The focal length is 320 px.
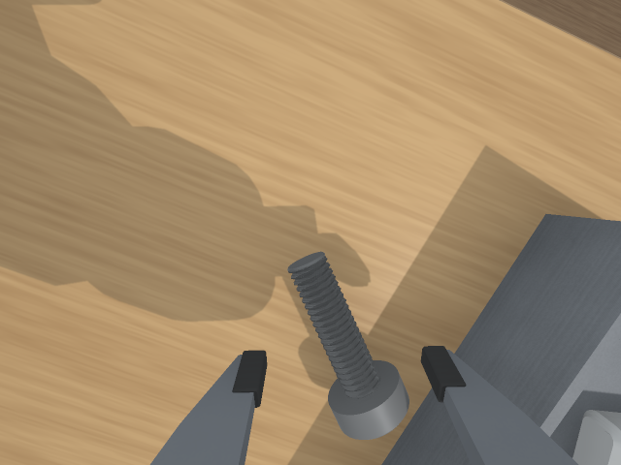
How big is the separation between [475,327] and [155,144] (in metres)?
0.155

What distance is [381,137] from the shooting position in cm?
13.1

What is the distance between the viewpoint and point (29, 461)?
14.9 cm

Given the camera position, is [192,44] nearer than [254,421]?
Yes

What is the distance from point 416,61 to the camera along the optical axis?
0.417 feet

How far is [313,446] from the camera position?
14.9 centimetres

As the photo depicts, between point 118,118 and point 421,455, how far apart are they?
18.2 cm

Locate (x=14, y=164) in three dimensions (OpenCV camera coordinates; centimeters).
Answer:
(-11.7, -2.7, 13.2)

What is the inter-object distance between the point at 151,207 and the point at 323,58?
3.61 inches

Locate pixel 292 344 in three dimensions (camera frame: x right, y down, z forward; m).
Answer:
(-0.007, 0.049, 0.142)

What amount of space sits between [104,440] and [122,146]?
5.12 inches

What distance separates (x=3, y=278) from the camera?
138 millimetres

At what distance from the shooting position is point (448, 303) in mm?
140

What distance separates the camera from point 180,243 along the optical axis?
136 millimetres

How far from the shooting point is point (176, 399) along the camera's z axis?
14.5 cm
